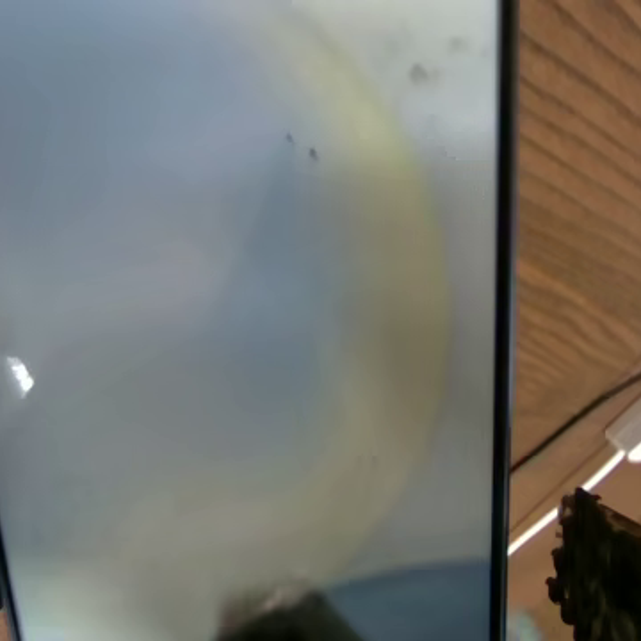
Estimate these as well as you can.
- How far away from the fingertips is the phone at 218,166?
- The gap is 5.9 centimetres.
